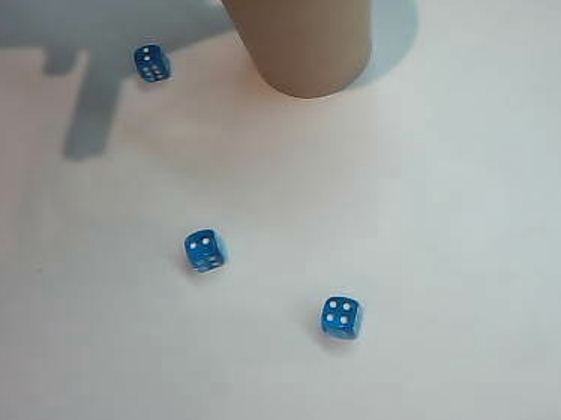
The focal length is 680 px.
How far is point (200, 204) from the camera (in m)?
0.274
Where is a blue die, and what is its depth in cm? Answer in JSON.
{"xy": [342, 311], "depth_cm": 23.3}
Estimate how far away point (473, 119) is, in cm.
28.0
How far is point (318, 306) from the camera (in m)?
0.248
